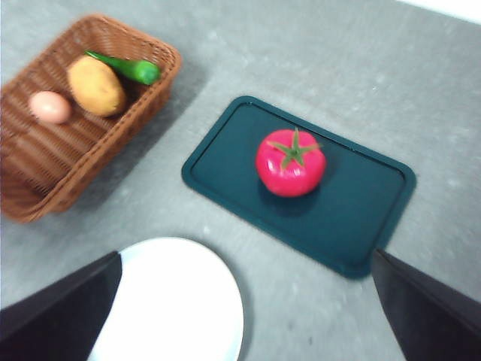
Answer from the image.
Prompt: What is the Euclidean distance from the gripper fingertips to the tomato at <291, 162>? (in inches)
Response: 10.0 in

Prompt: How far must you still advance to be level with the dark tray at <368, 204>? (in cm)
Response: 26.6 cm

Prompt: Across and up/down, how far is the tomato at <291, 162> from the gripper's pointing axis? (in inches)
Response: 1.9 in right, then 1.7 in down

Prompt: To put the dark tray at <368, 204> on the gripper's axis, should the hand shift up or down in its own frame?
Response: down

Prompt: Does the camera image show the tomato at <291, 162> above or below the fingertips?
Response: above

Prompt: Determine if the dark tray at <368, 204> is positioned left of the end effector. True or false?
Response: false

